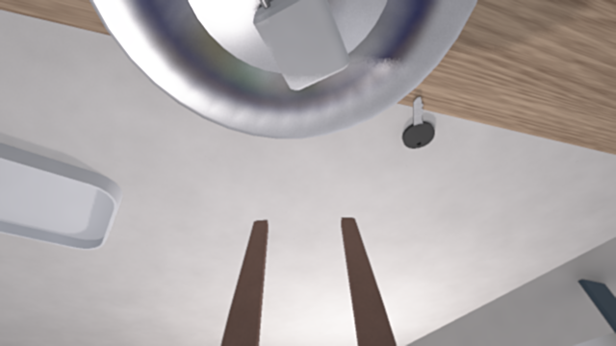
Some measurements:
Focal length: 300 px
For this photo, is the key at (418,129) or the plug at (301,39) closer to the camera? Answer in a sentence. From the camera's viewpoint, the closer of the key at (418,129) and the plug at (301,39) is the plug.
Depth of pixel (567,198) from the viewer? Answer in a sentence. The picture puts pixel (567,198) at a depth of 0.320 m.
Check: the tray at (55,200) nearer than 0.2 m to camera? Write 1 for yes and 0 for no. 0
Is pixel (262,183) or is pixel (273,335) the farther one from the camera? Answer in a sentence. Comparing how far pixel (262,183) and pixel (273,335) are from the camera, the farther is pixel (273,335).
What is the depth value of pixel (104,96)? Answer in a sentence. Pixel (104,96) is at a depth of 0.204 m.
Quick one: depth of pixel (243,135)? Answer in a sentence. Measured from the camera, pixel (243,135) is 0.234 m away.
